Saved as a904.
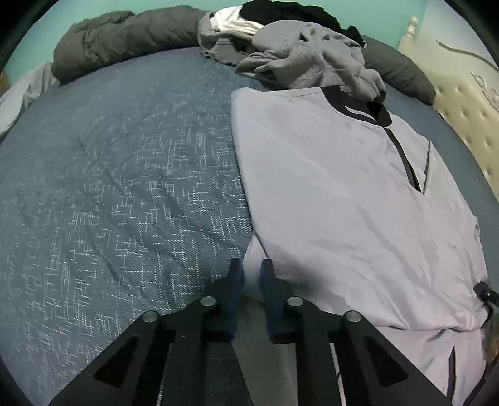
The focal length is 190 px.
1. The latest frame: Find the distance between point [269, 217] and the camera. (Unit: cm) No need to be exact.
14 cm
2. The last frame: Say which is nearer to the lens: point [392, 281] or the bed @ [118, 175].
Point [392, 281]
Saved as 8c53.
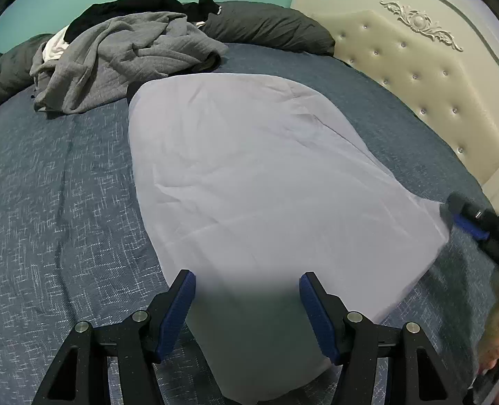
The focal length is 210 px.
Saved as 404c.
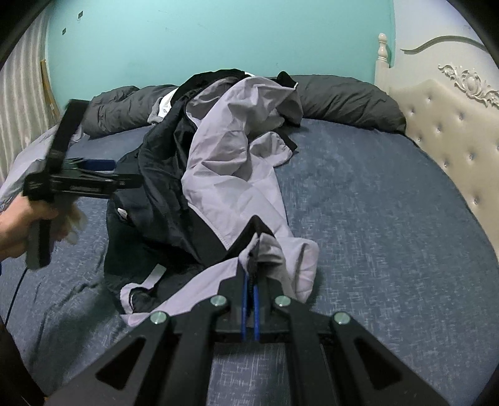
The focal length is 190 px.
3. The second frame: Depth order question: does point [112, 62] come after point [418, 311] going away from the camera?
Yep
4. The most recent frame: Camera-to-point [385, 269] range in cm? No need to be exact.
26 cm
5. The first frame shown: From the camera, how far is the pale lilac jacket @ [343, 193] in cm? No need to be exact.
16 cm
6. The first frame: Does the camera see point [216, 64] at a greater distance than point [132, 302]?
Yep
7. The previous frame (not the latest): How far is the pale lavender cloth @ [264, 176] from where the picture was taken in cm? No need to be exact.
16 cm
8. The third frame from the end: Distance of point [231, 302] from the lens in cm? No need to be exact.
8 cm
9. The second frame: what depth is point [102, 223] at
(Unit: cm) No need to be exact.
16 cm
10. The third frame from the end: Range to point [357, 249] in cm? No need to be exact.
14 cm
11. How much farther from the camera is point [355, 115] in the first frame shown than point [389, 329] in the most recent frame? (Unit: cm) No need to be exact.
6 cm
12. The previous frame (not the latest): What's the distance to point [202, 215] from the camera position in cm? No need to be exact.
14 cm
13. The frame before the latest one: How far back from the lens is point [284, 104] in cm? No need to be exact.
21 cm
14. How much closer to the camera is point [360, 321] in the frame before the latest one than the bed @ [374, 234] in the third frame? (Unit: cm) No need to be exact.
25 cm
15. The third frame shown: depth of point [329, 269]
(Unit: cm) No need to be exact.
27 cm
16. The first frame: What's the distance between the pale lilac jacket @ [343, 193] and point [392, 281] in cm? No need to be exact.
9 cm
